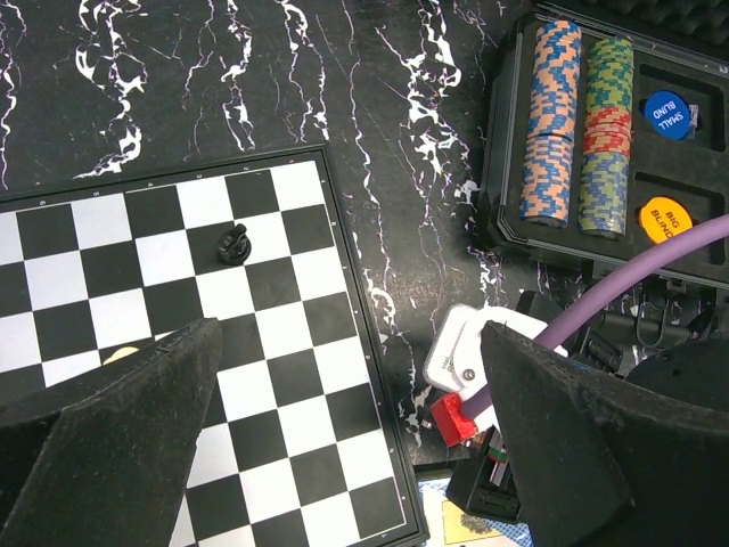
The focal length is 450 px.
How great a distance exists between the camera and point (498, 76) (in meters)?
0.398

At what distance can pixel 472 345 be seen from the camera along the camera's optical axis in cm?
19.9

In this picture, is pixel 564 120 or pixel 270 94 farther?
pixel 270 94

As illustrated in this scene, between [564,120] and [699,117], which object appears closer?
[564,120]

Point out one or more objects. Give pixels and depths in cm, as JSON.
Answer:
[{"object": "black pawn", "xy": [234, 242], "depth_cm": 29.9}]

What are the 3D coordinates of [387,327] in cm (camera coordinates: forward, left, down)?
(36.8, -2.6, 4.1)

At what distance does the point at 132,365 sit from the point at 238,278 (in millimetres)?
234

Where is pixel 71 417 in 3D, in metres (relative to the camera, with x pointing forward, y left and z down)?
(0.071, 0.046, 0.023)

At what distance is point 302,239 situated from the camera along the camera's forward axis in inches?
13.54

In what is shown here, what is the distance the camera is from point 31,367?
0.294 metres

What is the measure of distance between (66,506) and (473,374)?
159 mm

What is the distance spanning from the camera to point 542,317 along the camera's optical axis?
252mm

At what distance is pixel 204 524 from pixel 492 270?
299 millimetres

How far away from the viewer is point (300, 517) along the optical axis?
1.026 ft

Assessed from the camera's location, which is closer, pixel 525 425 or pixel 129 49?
pixel 525 425

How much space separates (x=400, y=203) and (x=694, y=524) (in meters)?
0.340

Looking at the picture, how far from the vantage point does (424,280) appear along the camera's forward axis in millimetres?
381

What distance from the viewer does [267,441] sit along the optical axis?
1.036 ft
